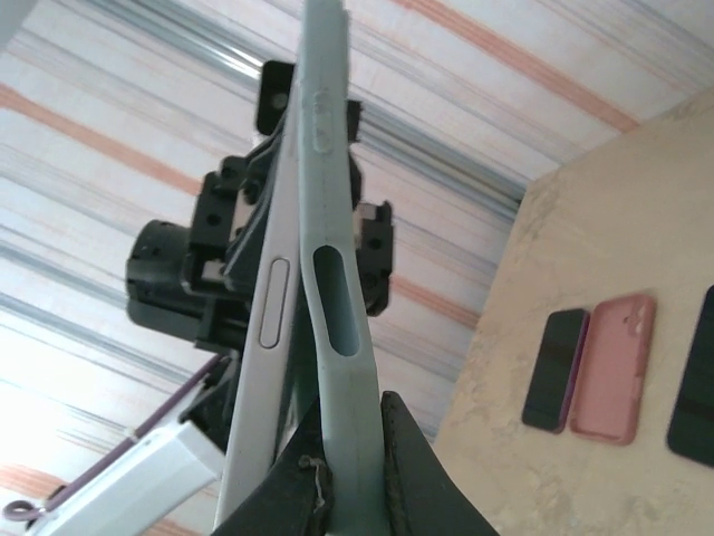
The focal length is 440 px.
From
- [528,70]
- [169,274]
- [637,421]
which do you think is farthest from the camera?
[528,70]

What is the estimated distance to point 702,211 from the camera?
42.6 centimetres

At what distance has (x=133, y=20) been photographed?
781mm

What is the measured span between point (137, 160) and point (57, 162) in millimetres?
126

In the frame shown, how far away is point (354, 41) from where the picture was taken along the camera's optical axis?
669 mm

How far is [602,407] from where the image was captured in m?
0.429

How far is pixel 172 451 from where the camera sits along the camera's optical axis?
0.294 m

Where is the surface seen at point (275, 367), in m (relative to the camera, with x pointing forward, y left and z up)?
(0.090, 0.016, -0.021)

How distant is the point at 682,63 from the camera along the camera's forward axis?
0.481 meters

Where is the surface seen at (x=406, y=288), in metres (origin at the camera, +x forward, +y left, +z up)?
(0.823, -0.098, -0.044)

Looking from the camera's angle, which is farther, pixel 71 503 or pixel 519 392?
pixel 519 392

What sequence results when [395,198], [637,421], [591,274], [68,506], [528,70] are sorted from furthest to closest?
[395,198] → [528,70] → [591,274] → [637,421] → [68,506]

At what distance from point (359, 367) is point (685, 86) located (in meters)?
0.617

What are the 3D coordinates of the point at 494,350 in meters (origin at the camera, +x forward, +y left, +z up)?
(0.680, -0.218, -0.131)

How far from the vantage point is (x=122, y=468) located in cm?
30.6

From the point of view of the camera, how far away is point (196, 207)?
0.694 ft

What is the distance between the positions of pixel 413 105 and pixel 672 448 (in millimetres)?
607

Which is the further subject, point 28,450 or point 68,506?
point 28,450

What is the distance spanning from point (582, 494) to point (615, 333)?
0.528 ft

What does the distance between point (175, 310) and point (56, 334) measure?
567mm

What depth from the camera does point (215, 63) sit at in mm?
803

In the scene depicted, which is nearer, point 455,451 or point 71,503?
point 71,503

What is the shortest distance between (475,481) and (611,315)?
27.9cm
